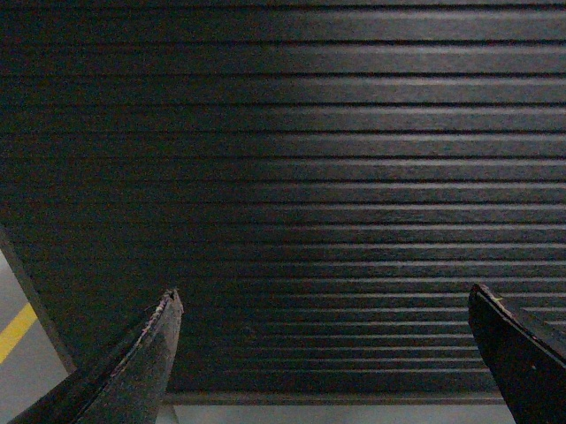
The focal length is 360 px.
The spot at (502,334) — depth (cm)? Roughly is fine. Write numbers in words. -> eight centimetres
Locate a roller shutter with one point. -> (301,159)
